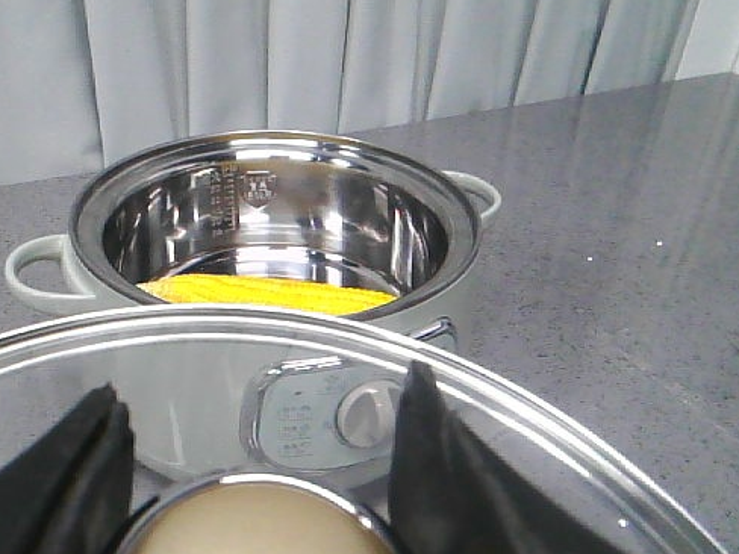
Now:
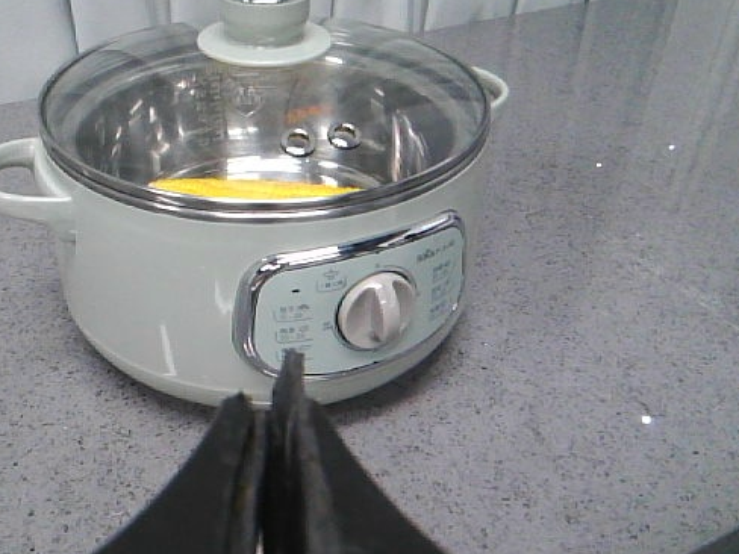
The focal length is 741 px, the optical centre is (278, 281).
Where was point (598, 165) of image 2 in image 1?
[590, 259]
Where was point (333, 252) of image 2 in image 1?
[334, 360]
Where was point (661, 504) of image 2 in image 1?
out of view
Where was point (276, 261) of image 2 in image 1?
[281, 366]
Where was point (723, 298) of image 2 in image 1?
[704, 397]
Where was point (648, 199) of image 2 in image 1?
[636, 294]
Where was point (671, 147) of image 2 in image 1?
[659, 243]
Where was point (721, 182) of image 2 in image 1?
[706, 279]
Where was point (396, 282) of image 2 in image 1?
[391, 388]
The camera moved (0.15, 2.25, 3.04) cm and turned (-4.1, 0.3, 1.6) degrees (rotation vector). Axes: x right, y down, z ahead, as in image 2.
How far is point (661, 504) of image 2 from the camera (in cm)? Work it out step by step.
Match in image 1: out of view, so can't triangulate
Depth ≈ 35.4 cm
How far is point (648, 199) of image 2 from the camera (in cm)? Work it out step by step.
Match in image 1: (636, 294)
Lens distortion: small
Without the rotation = (636, 294) rotated by (4.1, -0.3, -1.6) degrees = (631, 231)
Shift in y = 231 - 199 = 32 px
Pixels from centre = 231 - 281 = -50 px
Depth = (focal length · move down - pixels from centre · move ahead) / shift = (741 · 2.25 - (-50) · 3.04) / 32 = (1667.25 - (-152)) / 32 = 1819.25 / 32 = 56.9 cm
